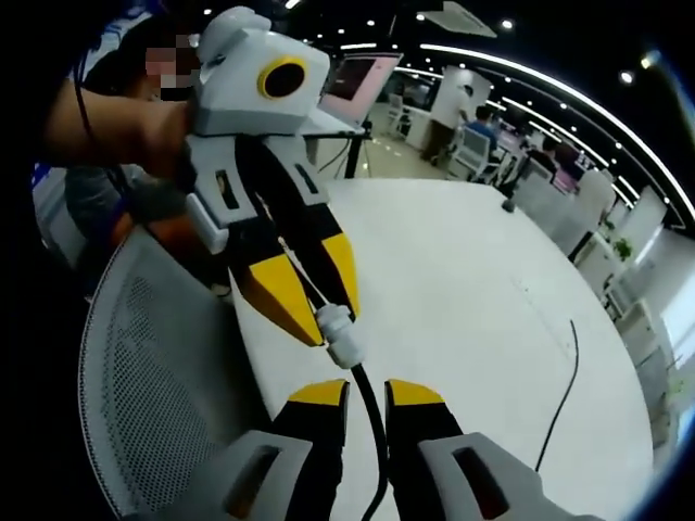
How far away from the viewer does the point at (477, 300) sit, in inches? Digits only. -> 15.9
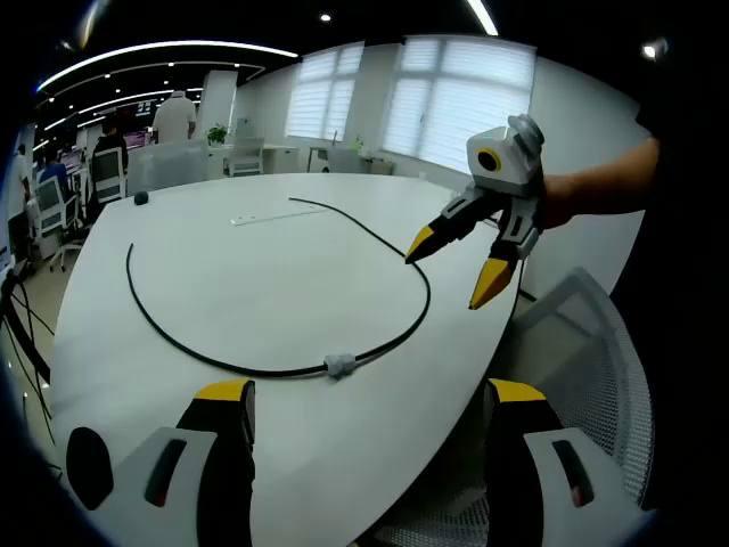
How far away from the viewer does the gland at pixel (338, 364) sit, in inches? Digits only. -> 9.5
